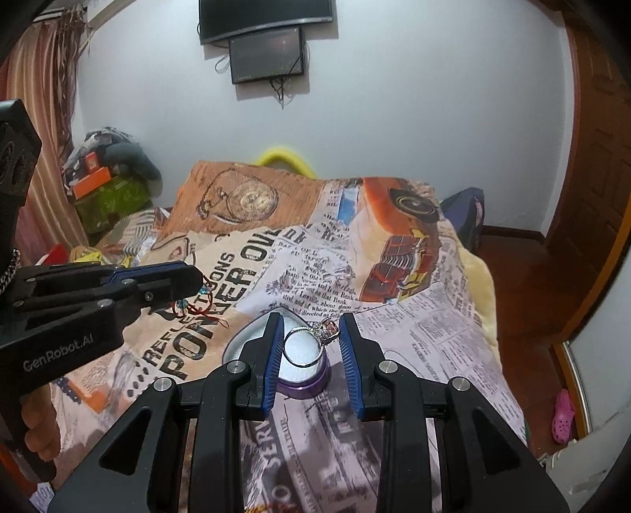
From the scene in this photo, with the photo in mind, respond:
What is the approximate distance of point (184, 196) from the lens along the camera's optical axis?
2.044 feet

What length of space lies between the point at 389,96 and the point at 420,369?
132.0cm

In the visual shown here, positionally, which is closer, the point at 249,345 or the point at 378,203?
the point at 249,345

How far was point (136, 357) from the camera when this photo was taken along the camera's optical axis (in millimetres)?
220

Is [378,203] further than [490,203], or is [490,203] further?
[490,203]

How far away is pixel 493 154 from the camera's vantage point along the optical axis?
1086 millimetres

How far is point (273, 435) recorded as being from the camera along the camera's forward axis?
0.17 m

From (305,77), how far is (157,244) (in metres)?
1.10

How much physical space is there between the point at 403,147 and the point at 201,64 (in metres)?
1.29

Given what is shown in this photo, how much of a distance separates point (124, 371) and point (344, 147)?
1362 mm

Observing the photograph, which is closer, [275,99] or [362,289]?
[362,289]

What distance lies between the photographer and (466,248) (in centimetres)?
113.2

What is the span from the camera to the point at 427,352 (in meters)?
0.23

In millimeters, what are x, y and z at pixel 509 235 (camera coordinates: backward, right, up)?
(-1399, 1562, 195)

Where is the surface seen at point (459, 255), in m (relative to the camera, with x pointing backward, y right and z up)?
(-0.428, 0.308, 0.011)

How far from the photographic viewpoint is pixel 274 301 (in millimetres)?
294

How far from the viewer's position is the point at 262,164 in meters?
1.32

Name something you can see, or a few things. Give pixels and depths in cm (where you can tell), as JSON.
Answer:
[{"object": "bedspread", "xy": [410, 327], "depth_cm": 25.7}, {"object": "heart-shaped purple box", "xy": [302, 379], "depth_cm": 19.4}, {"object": "silver ring", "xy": [304, 346]}]
